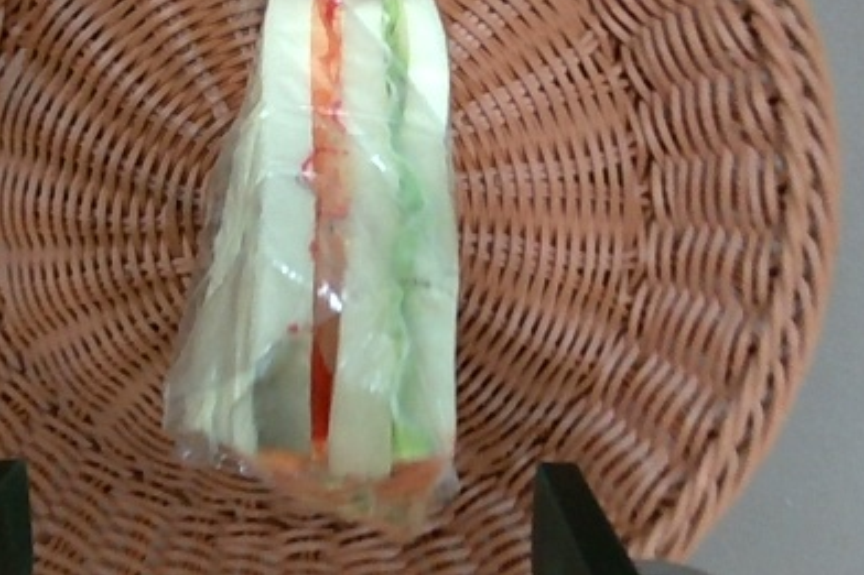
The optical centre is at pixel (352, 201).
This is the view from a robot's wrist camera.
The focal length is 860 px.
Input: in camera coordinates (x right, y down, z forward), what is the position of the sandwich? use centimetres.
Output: (-0.4, 1.2, 18.6)
